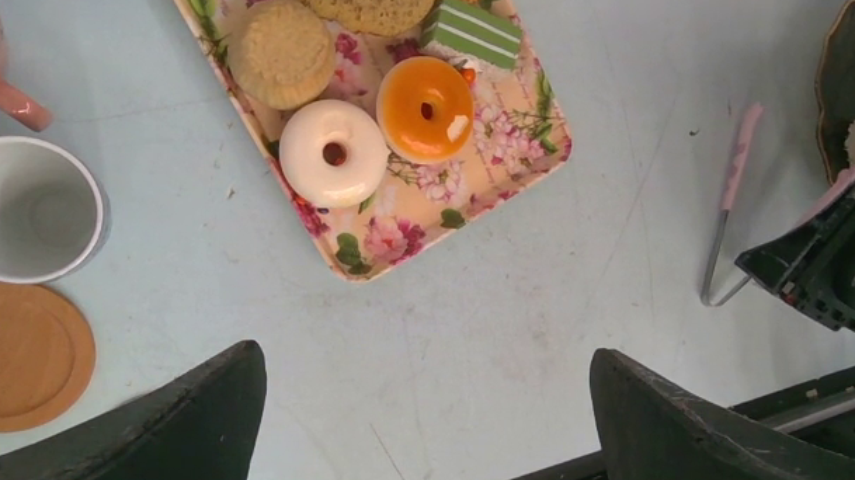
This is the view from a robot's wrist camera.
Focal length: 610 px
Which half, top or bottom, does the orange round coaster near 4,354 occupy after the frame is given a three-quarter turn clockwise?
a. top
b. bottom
b
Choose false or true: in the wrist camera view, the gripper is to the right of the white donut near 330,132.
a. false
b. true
b
